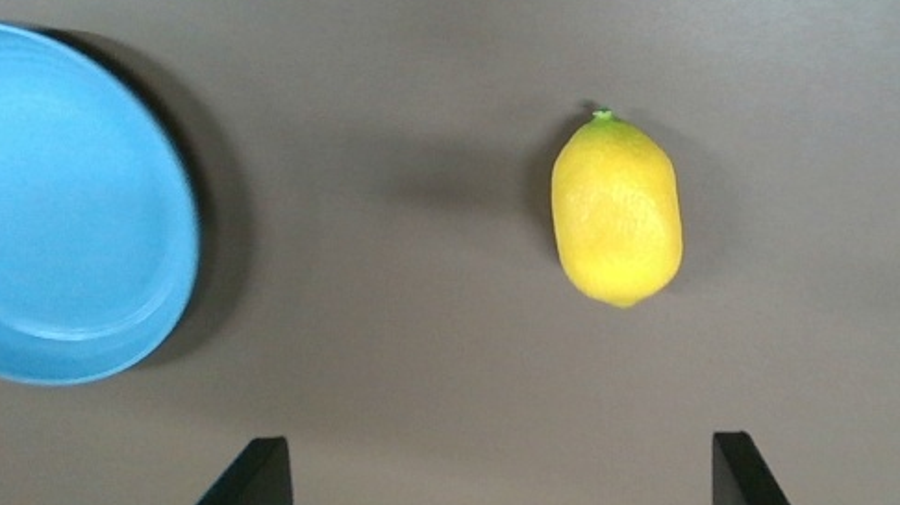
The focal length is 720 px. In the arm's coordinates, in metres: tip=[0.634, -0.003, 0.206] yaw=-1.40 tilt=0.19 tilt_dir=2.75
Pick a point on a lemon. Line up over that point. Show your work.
Lemon: at (613, 184)
Where the gripper would land: (558, 217)
Offset right in the picture ≈ 0.024 m
Offset up in the picture ≈ 0.017 m
Picture right, in the arm's axes = (cos(yaw), sin(yaw)) = (cos(-1.40), sin(-1.40)) = (0.170, -0.985)
Picture up, in the arm's axes = (-sin(yaw), cos(yaw)) = (0.985, 0.170)
Move = offset right · picture right + offset up · picture up = 0.024 · (0.170, -0.985) + 0.017 · (0.985, 0.170) = (0.021, -0.021) m
Target = tip + move = (0.634, -0.003) + (0.021, -0.021) = (0.655, -0.024) m
Length of the move = √(0.021² + (-0.021)²) = 0.030 m
Already lined up (within 0.02 m)? 0.030 ≥ 0.02, so no
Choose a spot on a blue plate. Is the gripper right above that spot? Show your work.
Blue plate: at (75, 206)
Where the gripper would land: (558, 217)
Offset right in the picture ≈ -0.262 m
Offset up in the picture ≈ -0.011 m
Picture right, in the arm's axes = (cos(yaw), sin(yaw)) = (cos(-1.40), sin(-1.40)) = (0.170, -0.985)
Picture up, in the arm's axes = (-sin(yaw), cos(yaw)) = (0.985, 0.170)
Move = offset right · picture right + offset up · picture up = -0.262 · (0.170, -0.985) + (-0.011) · (0.985, 0.170) = (-0.055, 0.256) m
Target = tip + move = (0.634, -0.003) + (-0.055, 0.256) = (0.579, 0.253) m
Length of the move = √((-0.055)² + 0.256²) = 0.262 m
Lined up (within 0.02 m)? 0.262 ≥ 0.02, so no
